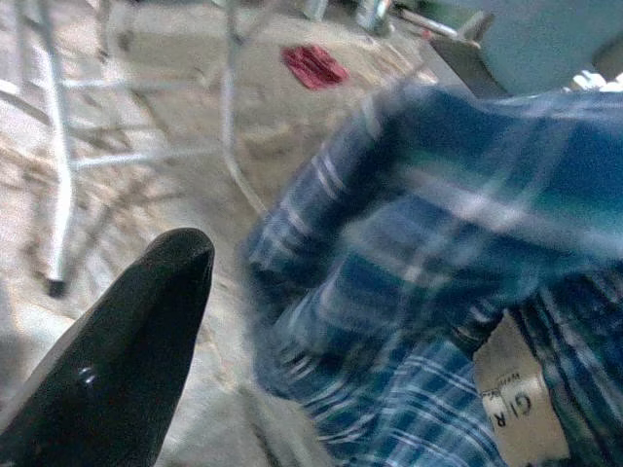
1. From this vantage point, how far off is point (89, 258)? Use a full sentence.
Looking through the camera, point (89, 258) is about 80.0 cm away.
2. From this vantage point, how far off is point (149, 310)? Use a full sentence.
Looking through the camera, point (149, 310) is about 6.9 cm away.
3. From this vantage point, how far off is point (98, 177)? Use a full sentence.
Looking through the camera, point (98, 177) is about 89.5 cm away.
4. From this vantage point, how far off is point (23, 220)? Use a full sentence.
Looking through the camera, point (23, 220) is about 78.9 cm away.
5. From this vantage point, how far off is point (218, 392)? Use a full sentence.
Looking through the camera, point (218, 392) is about 78.1 cm away.
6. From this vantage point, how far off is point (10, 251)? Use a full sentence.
Looking through the camera, point (10, 251) is about 75.0 cm away.
